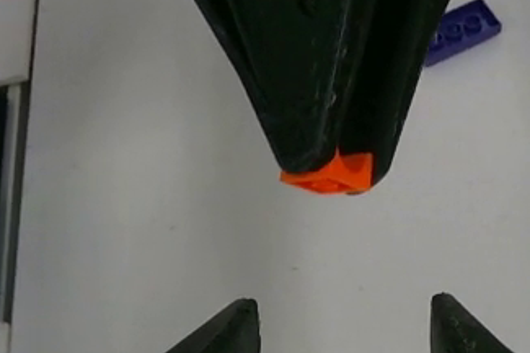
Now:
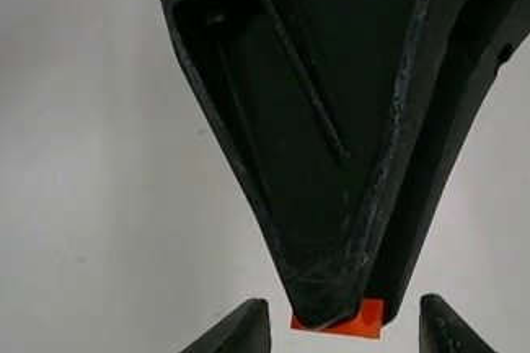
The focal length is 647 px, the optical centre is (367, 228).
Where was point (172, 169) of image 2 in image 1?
[247, 141]
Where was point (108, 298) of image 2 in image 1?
[198, 260]
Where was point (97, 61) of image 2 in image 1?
[176, 50]
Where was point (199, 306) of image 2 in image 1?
[278, 263]
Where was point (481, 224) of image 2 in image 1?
out of view
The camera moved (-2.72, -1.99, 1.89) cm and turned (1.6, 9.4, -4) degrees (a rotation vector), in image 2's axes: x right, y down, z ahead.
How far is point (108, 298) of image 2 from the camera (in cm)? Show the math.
Match in image 1: (198, 260)
Lens distortion: small
With the camera's turn undone = (198, 260) rotated by (-1.6, -9.4, 4) degrees = (75, 264)
Shift in y = 264 - 298 = -34 px
Pixels from centre = 264 - 228 = 36 px
Depth = (focal length * move down - pixels from centre * move ahead) / shift = (647 * (-1.99) - 36 * 1.89) / (-34) = (-1287.53 - 68.04) / (-34) = -1355.57 / (-34) = 39.9 cm
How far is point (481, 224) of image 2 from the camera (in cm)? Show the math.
Match in image 1: out of view, so can't triangulate
Estimated depth: about 43.0 cm
